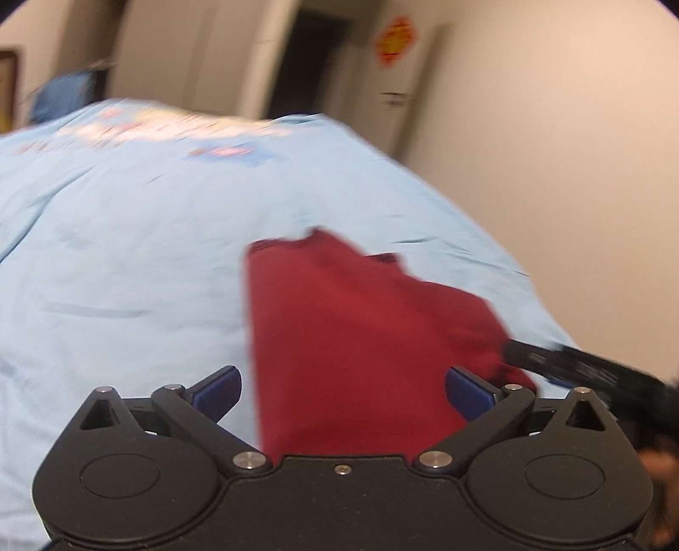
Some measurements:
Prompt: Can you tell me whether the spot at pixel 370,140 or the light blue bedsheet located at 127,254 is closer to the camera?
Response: It looks like the light blue bedsheet located at 127,254 is nearer.

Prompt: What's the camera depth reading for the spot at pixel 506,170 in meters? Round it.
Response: The depth is 1.6 metres.

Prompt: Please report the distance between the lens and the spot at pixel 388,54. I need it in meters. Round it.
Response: 2.0 metres or so.

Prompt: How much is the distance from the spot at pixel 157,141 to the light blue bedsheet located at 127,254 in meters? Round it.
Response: Straight line: 0.7 metres.

